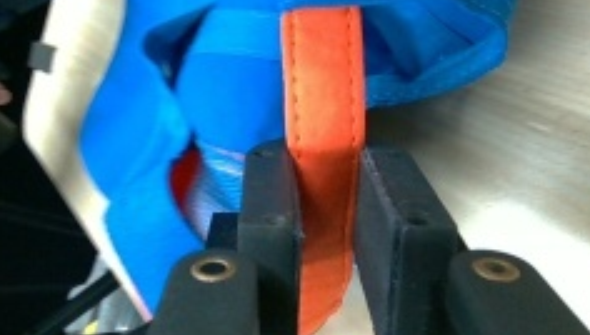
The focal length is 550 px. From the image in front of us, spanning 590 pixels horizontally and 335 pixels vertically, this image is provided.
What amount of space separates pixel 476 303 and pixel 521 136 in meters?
0.084

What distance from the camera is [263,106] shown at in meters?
0.123

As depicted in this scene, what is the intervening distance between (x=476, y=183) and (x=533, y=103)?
0.025 meters

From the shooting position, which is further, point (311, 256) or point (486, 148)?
point (486, 148)

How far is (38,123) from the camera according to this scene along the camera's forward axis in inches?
15.32

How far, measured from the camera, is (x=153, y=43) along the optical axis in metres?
0.205

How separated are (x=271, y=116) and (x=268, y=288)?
0.053 m

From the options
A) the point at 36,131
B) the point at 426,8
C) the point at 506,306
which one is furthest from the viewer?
the point at 36,131

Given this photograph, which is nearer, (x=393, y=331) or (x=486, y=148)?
(x=393, y=331)

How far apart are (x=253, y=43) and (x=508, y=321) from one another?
0.276 ft

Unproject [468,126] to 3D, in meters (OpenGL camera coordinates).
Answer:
(0.047, 0.011, -0.147)

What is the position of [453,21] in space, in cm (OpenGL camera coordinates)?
(2.8, 2.6, -9.8)

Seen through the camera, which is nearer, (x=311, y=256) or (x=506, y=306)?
(x=506, y=306)

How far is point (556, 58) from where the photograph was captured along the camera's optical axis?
0.435 ft

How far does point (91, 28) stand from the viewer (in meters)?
0.341

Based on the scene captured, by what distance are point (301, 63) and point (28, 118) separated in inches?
14.51

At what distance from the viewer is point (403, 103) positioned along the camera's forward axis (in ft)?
0.536

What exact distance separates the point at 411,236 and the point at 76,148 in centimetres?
30.3

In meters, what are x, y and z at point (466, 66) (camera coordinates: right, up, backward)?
(0.034, 0.020, -0.108)

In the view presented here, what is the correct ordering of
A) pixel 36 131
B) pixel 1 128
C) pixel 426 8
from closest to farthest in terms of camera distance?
pixel 426 8, pixel 1 128, pixel 36 131

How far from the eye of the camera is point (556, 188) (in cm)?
13.0

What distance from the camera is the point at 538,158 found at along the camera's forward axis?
0.133 metres

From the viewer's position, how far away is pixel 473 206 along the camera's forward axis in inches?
5.69
